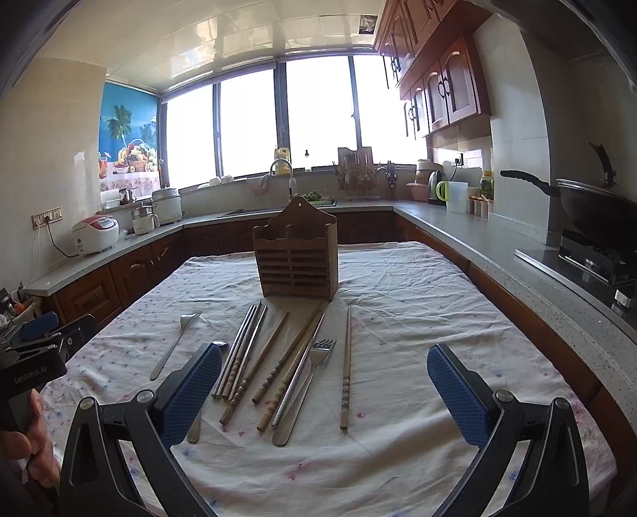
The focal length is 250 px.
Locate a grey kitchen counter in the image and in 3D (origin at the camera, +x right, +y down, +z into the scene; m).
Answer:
(498,255), at (0.395, -0.040, 0.453)

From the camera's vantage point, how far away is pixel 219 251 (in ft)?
5.128

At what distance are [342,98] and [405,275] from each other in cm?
201.5

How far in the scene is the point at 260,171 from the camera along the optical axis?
2076mm

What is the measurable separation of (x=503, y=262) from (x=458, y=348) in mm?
263

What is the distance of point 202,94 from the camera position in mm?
1770

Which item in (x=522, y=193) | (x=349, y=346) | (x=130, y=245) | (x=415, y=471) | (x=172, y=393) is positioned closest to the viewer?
(x=172, y=393)

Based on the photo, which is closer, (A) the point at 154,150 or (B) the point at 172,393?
(B) the point at 172,393

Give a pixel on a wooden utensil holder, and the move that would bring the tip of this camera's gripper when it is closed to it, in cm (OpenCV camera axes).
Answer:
(297,259), offset (-4.8, -6.1, 30.5)

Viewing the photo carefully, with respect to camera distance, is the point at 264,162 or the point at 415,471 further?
the point at 264,162

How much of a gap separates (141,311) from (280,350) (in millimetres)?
359

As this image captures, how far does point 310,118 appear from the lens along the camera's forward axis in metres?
1.878

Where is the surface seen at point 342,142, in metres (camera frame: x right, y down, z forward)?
(0.162, -1.146, 1.931)

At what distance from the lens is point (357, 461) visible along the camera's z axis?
0.520 ft

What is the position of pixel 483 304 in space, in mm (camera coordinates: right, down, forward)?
(284, 55, 367)

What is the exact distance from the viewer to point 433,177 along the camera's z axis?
1375 mm

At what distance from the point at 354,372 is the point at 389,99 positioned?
230.9 centimetres

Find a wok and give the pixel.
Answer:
(589, 207)

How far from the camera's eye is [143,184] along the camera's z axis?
1760 mm

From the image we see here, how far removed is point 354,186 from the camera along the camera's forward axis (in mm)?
1725
